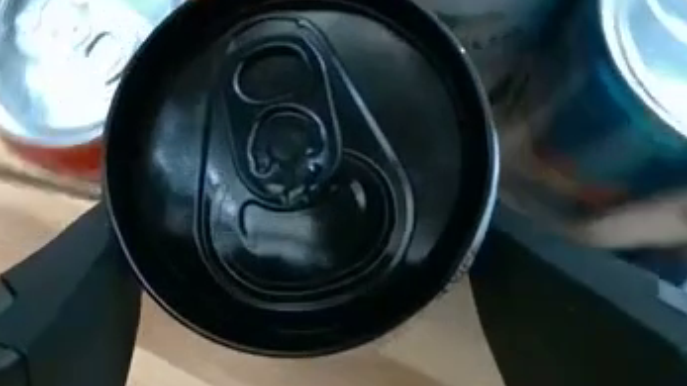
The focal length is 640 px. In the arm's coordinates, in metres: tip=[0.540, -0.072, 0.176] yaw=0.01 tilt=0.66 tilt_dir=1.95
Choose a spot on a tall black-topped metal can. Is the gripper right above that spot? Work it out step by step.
Tall black-topped metal can: pixel (295, 159)
Spot straight below the gripper: (322, 220)
Gap right in the picture ≈ 0.001 m
Gap up in the picture ≈ 0.007 m
Picture right, in the arm's axes = (cos(yaw), sin(yaw)) = (cos(0.01), sin(0.01)) = (1.000, 0.010)
Picture up, in the arm's axes = (-sin(yaw), cos(yaw)) = (-0.010, 1.000)
Move = gap right × picture right + gap up × picture up = 0.001 × (1.000, 0.010) + 0.007 × (-0.010, 1.000) = (0.001, 0.007) m
Target = tip + move = (0.540, -0.072) + (0.001, 0.007) = (0.541, -0.065) m
Distance to move = √(0.001² + 0.007²) = 0.007 m
Lined up (within 0.02 m)? 0.007 < 0.02, so yes
